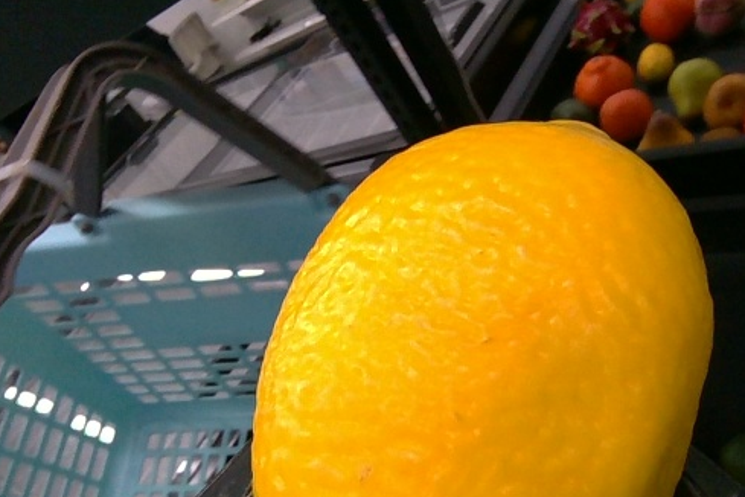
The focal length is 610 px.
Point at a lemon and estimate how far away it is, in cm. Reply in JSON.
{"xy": [486, 357], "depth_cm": 6.5}
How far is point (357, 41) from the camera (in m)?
0.736
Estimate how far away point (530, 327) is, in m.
0.065
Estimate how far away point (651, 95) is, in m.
1.051
